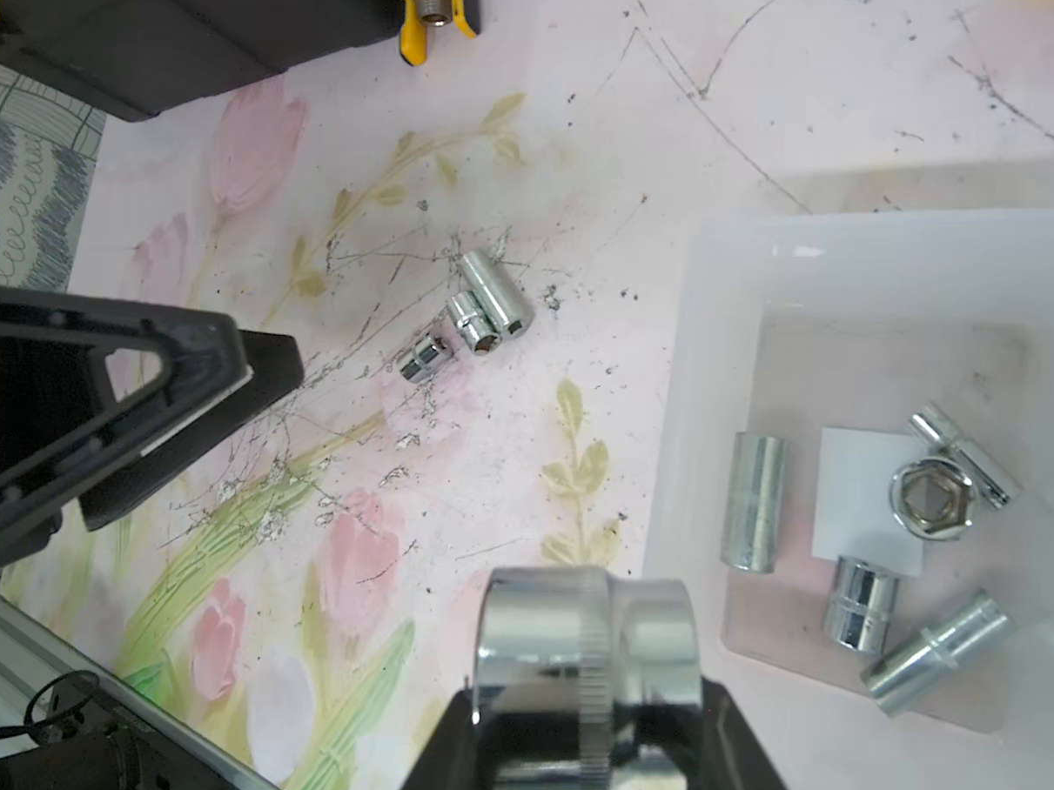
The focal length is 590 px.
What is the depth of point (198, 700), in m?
0.370
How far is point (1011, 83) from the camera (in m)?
0.214
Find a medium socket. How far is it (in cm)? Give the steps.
Pixel: (488, 280)
Endpoints: (469, 252), (522, 333)
Apparent span = sqrt((522 - 469)^2 + (333 - 252)^2) = 97 px
Physical span: about 5.0 cm
Distance from the camera = focal length * physical span / apparent span = 590 * 5.0 / 97 = 30.4 cm
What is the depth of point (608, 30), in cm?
30.2
